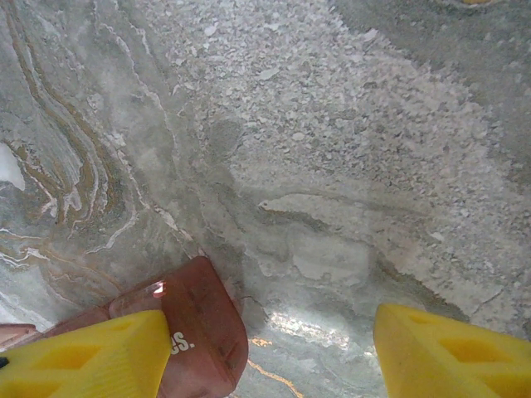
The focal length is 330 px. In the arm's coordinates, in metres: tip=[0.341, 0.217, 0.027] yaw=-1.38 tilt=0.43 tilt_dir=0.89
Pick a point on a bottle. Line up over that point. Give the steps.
Bottle: at (207, 361)
Where the gripper would land: (281, 302)
Offset right in the picture ≈ -0.017 m
Offset up in the picture ≈ -0.011 m
Picture right, in the arm's axes = (cos(yaw), sin(yaw)) = (cos(-1.38), sin(-1.38)) = (0.190, -0.982)
Picture up, in the arm's axes = (-sin(yaw), cos(yaw)) = (0.982, 0.190)
Move = offset right × picture right + offset up × picture up = -0.017 × (0.190, -0.982) + (-0.011) × (0.982, 0.190) = (-0.014, 0.015) m
Target = tip + move = (0.341, 0.217) + (-0.014, 0.015) = (0.327, 0.232) m
Distance to move = √((-0.014)² + 0.015²) = 0.021 m
Lined up before the move (within 0.02 m)? 0.021 ≥ 0.02, so no
